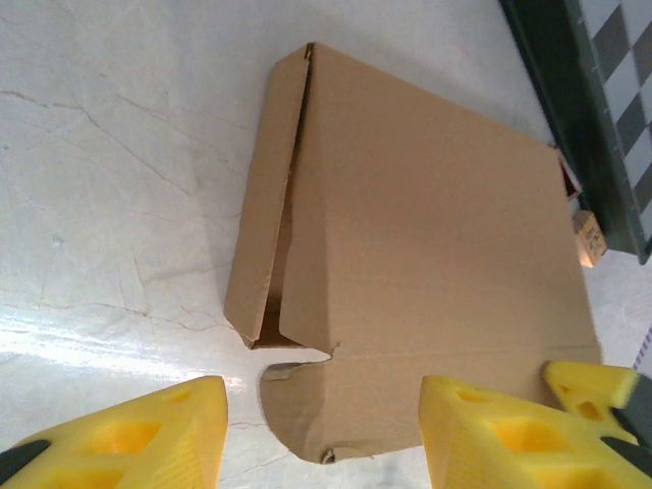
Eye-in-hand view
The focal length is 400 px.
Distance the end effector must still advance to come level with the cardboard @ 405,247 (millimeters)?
About 94 millimeters along the axis.
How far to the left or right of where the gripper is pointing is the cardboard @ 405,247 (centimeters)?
Close to 3.8 centimeters to the right.
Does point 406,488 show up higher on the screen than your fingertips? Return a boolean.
False.
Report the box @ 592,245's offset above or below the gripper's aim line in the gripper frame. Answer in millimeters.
The gripper should go 104 millimeters down.
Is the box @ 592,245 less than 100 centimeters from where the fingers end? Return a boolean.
true
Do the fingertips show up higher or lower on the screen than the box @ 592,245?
In the 2D image, the fingertips appear lower than the box @ 592,245.
